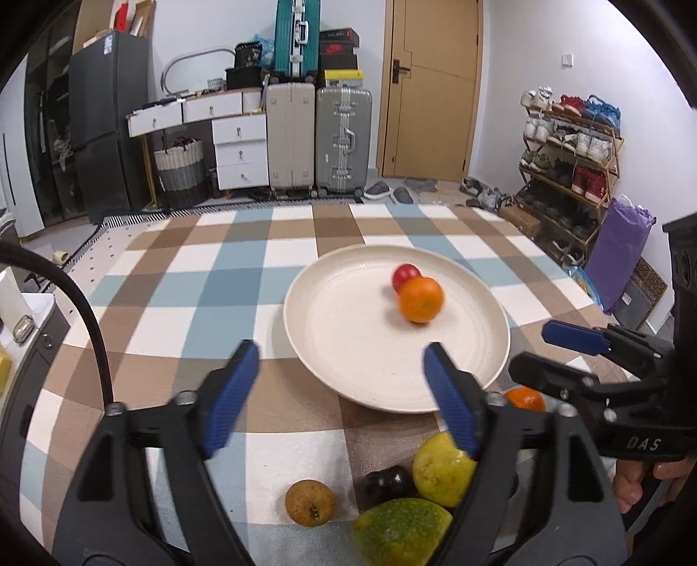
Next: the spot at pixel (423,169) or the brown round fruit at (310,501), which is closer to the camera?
The brown round fruit at (310,501).

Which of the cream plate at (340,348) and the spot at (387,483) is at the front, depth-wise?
The spot at (387,483).

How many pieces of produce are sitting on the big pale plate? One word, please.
Two

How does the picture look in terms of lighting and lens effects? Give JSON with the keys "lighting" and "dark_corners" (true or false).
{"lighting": "bright indoor light", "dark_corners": true}

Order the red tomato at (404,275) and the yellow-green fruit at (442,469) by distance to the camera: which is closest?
The yellow-green fruit.

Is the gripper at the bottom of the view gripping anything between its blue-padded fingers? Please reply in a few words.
No, nothing is gripped.

